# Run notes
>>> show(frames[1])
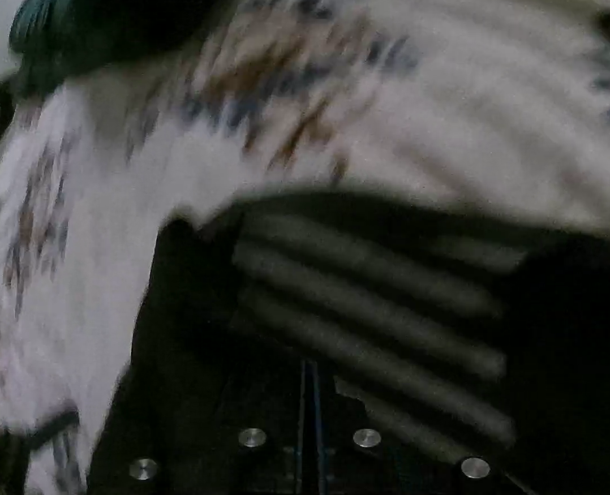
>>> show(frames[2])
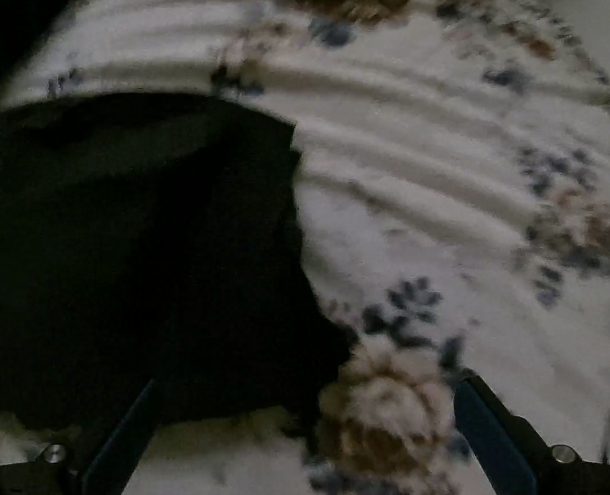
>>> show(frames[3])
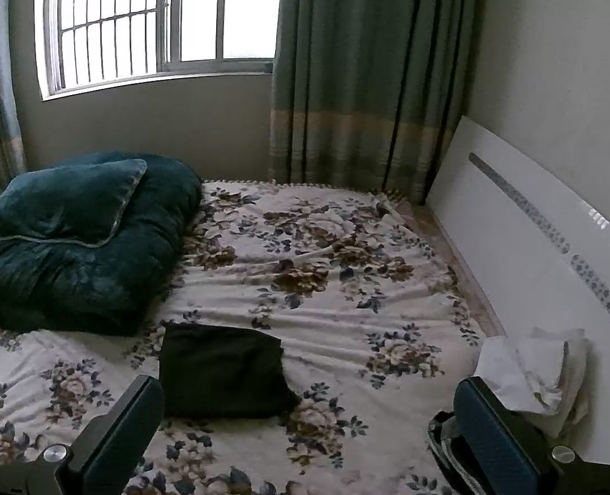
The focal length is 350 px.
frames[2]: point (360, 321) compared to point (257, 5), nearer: point (360, 321)
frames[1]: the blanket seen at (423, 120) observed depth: 0.144 metres
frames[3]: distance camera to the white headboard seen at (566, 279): 0.807 metres
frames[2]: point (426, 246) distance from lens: 0.260 metres
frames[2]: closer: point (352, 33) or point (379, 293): point (379, 293)
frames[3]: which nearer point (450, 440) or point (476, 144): point (450, 440)
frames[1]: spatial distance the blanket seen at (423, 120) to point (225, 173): 0.108 metres
